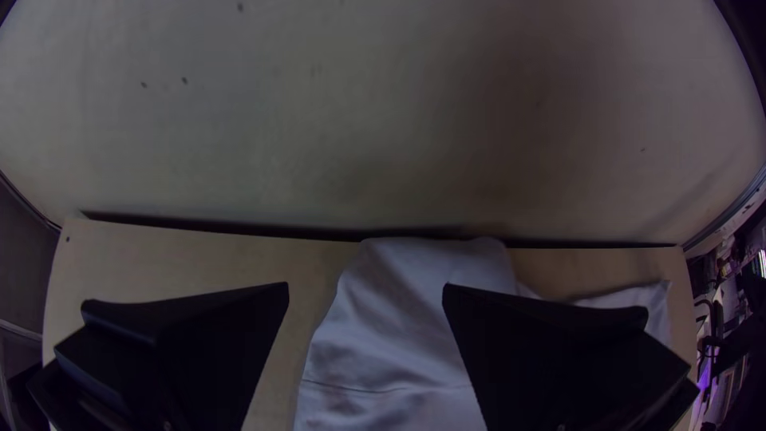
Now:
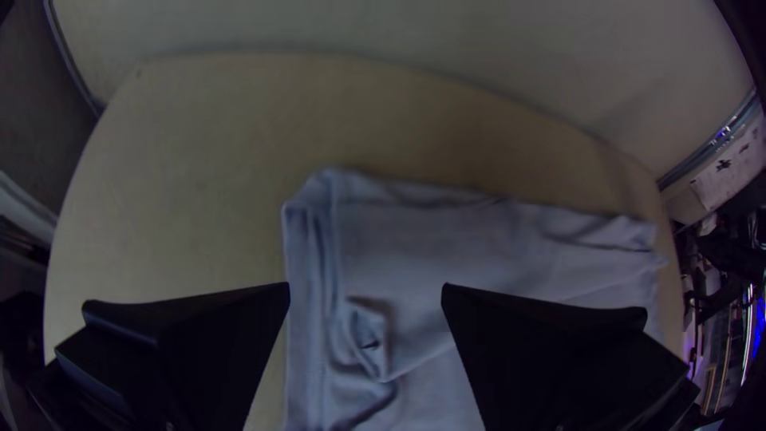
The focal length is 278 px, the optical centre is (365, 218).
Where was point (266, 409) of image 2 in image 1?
out of view
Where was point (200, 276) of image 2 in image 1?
out of view
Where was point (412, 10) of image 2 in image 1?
[382, 167]
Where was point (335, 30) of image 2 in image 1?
[266, 199]
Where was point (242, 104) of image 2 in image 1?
hidden
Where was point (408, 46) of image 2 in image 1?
[383, 211]
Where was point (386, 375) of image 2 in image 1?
out of view
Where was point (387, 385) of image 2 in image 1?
out of view
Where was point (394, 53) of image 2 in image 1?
[364, 218]
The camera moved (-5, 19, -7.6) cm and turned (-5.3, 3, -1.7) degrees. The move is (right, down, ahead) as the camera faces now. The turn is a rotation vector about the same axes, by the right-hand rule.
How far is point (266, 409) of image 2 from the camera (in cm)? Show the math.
Match in image 1: out of view, so can't triangulate
Estimated depth ≈ 14.7 cm
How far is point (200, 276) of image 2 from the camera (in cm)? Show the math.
Match in image 1: out of view, so can't triangulate
Estimated depth ≈ 17.3 cm
